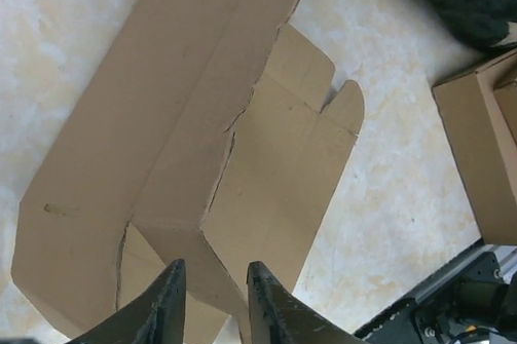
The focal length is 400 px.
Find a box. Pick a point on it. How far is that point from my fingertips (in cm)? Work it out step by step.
Where the fingertips would meet: pixel (221, 271), depth ≈ 14.9 cm
Box: pixel (505, 198), depth ≈ 57.2 cm
Forward = object depth − fingertip depth = 57.2 − 14.9 = 42.3 cm
Right of the fingertips ≈ 41.1 cm
Down from the fingertips ≈ -4.9 cm
Straight-line distance = √(forward² + right² + down²) = √(42.3² + 41.1² + (-4.9)²) = 59.2 cm
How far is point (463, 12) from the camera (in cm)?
52.8
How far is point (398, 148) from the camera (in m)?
0.549
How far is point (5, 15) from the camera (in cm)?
34.9
